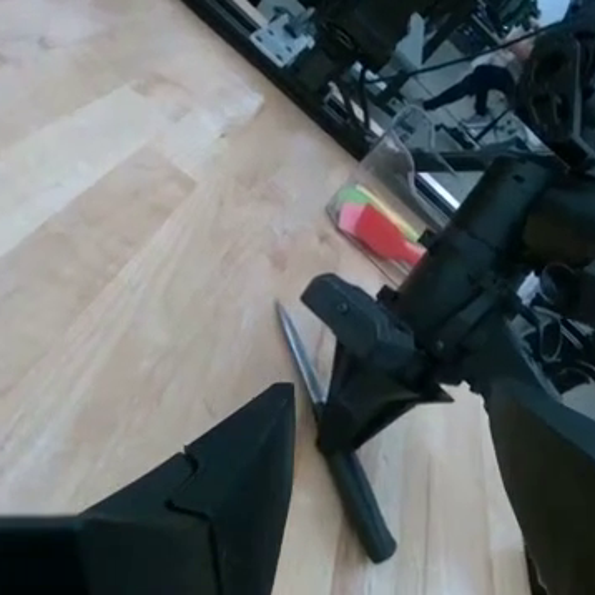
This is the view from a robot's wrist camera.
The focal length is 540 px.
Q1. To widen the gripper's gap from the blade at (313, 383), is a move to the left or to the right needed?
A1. right

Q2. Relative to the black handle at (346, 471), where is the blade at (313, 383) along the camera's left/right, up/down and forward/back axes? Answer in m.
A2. left by 0.022, up by 0.048, forward by 0.043

